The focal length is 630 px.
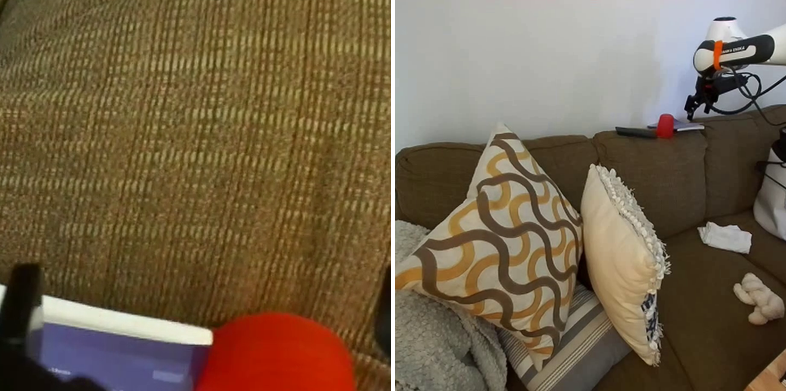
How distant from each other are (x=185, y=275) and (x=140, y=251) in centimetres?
2.4

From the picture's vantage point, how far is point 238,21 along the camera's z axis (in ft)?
1.079

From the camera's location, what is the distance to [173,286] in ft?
0.990

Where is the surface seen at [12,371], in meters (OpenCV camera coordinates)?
(-0.031, 0.031, 0.104)

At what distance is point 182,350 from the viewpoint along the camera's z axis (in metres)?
0.274

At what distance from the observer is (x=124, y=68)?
0.313m

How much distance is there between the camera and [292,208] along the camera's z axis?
0.987 feet

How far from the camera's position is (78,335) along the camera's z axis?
26.9 cm

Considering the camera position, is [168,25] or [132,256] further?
[168,25]

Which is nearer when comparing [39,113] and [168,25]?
[39,113]

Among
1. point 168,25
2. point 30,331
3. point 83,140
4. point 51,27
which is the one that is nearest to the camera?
point 30,331

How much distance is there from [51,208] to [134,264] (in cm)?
4.8

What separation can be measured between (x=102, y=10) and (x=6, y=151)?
9.9 cm

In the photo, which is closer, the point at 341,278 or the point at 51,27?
the point at 341,278

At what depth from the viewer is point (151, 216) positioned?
0.968 ft

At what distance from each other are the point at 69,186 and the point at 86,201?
0.036ft

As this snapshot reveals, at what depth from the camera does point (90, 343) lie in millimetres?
273

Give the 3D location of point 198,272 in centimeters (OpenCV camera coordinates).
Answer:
(0.1, 3.7, 30.1)

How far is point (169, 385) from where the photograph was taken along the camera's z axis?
0.962 feet

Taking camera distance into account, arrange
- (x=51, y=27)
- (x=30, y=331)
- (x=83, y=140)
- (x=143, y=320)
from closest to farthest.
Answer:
(x=30, y=331) < (x=143, y=320) < (x=83, y=140) < (x=51, y=27)

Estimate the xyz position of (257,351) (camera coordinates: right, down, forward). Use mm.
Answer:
(27, 69, 284)

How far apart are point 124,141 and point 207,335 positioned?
98mm

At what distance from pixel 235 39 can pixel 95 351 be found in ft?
0.547
